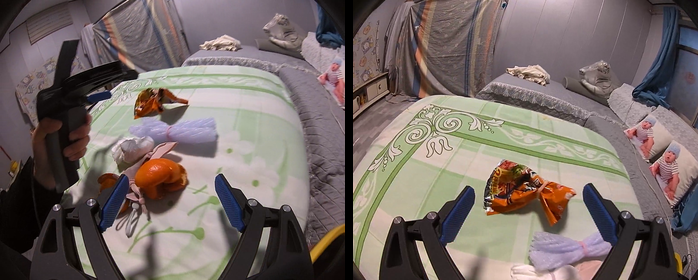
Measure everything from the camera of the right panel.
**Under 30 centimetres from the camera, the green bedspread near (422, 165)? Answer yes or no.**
yes

